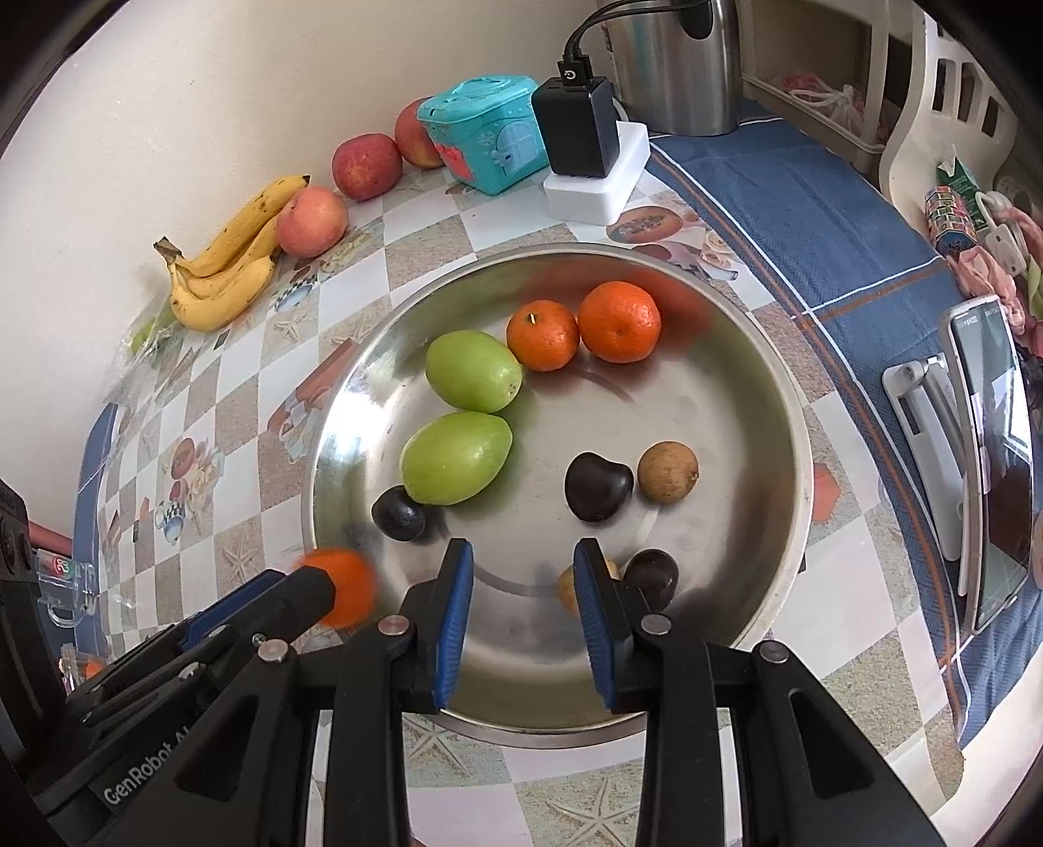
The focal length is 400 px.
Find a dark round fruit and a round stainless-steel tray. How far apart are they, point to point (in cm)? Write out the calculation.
Dark round fruit: pixel (396, 513), depth ≈ 18.0 cm
Round stainless-steel tray: pixel (715, 389), depth ≈ 17.0 cm
Offset across the image ≈ 16.0 cm
Depth offset = 18.0 − 17.0 = 1.0 cm
Straight-line distance = √(offset across the image² + depth offset²) = √(16.0² + 1.0²) = 16.0 cm
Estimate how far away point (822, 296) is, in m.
0.175
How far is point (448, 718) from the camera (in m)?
0.129
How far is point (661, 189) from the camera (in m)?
0.234
